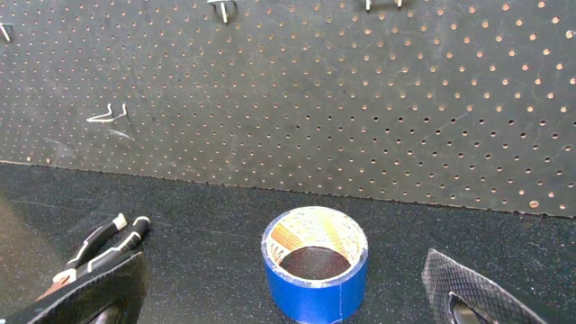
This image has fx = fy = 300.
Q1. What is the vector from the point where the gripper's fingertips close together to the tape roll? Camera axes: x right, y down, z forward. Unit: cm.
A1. [2.2, 7.3, 12.4]

